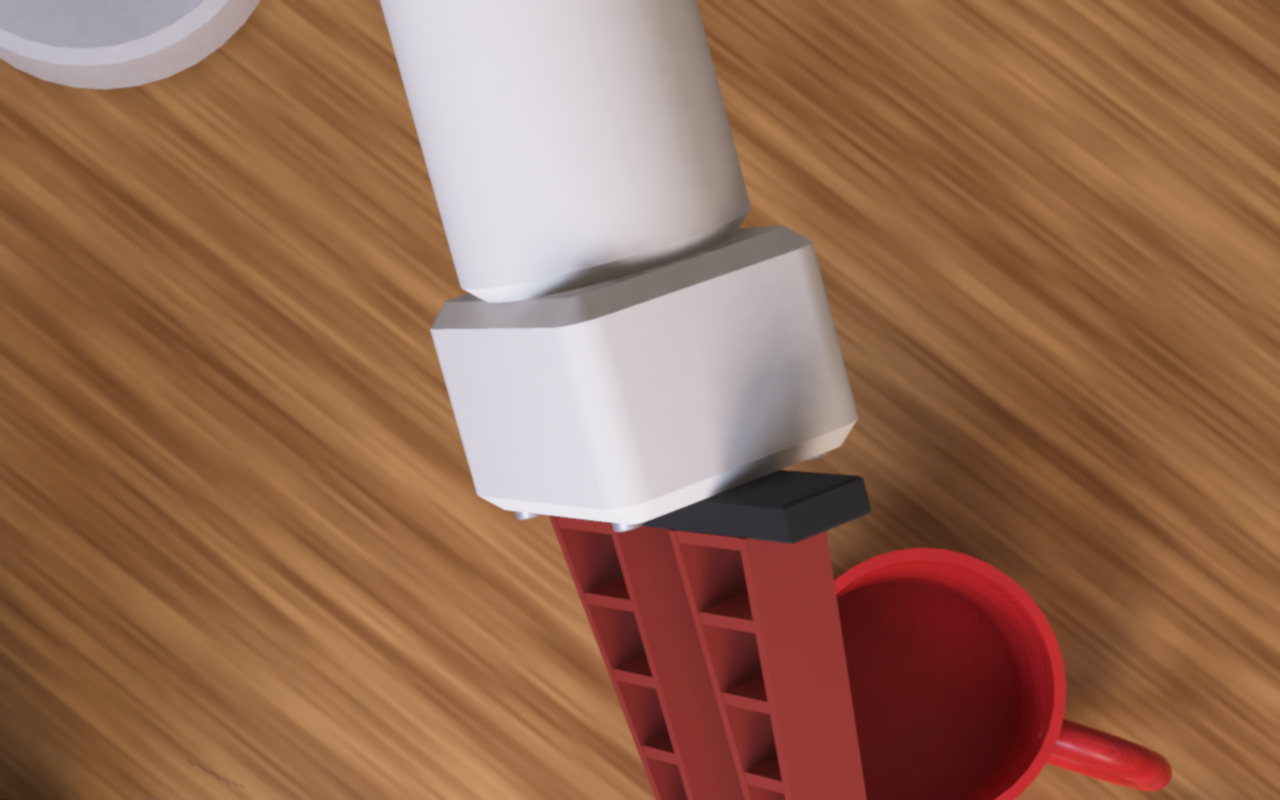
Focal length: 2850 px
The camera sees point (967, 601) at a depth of 81.3 centimetres.
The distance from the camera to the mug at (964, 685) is 81.7 centimetres.
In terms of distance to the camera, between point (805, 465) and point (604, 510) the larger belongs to point (805, 465).
